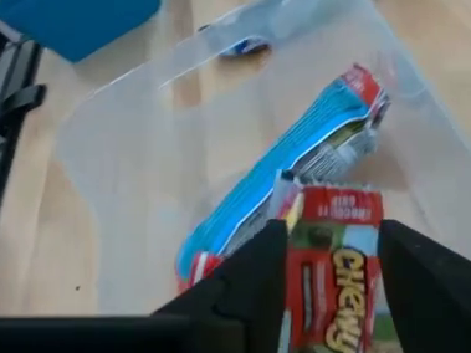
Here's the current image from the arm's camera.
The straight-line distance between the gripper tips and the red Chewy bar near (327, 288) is 1.4 cm.
